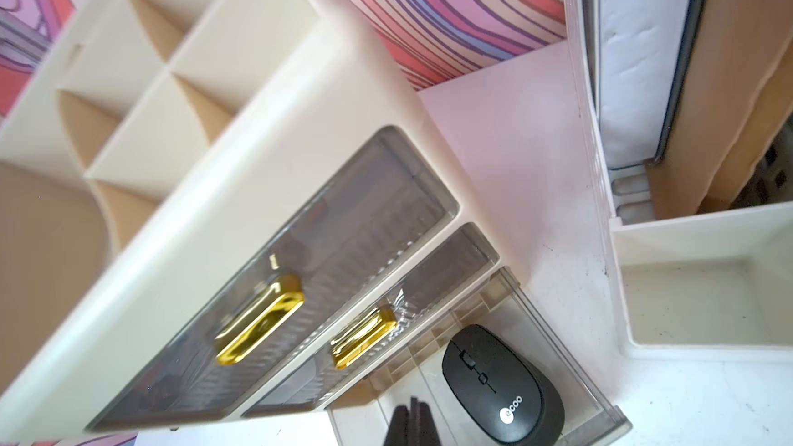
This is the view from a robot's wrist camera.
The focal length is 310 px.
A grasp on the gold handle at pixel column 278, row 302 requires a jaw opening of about 0.6 inches.
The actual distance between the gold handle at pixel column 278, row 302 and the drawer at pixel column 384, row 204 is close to 2.4 inches.
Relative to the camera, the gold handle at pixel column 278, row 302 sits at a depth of 5.2 inches.
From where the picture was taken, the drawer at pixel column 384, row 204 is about 5.1 inches away.
